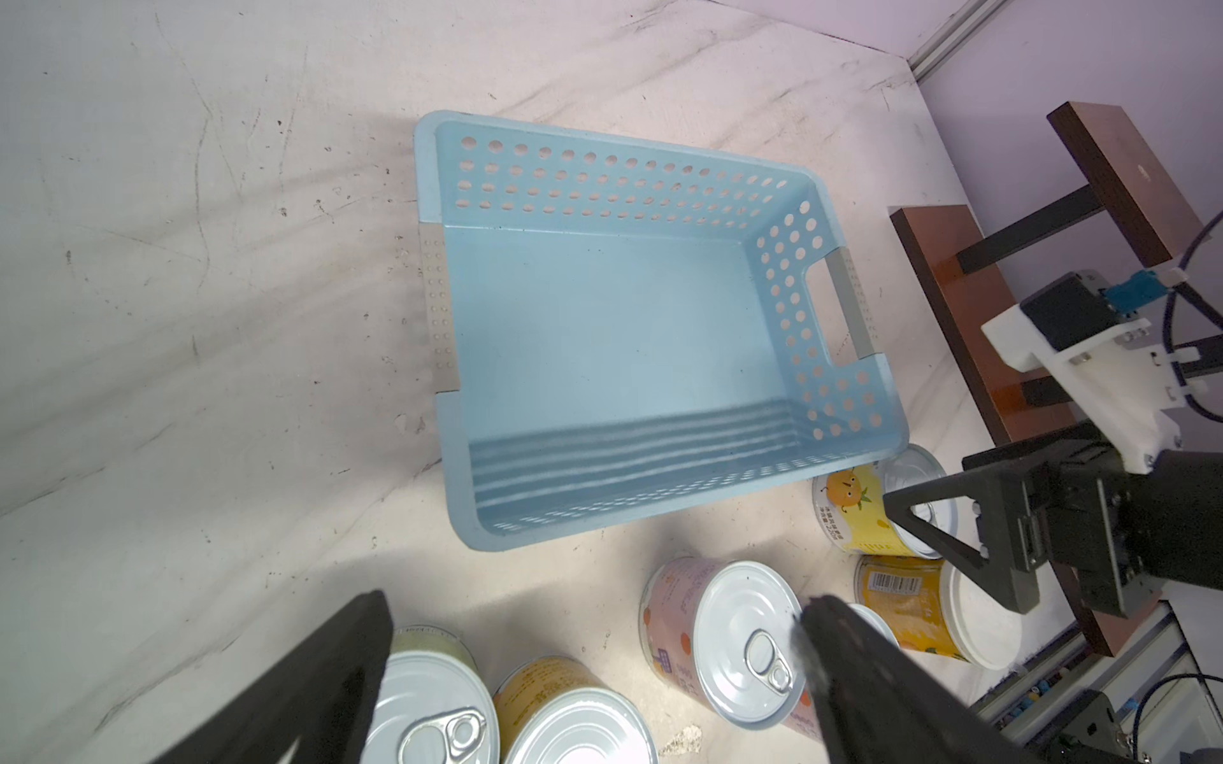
(1) What's the depth to the light blue basket at (656, 391)? Tell me briefly.
Solution: The estimated depth of the light blue basket at (656, 391) from the camera is 32.3 centimetres.
(2) What would you say the width of the pink-labelled can at (720, 608) is? Tell me briefly.
Solution: To grasp the pink-labelled can at (720, 608), the gripper must open about 8.5 centimetres.
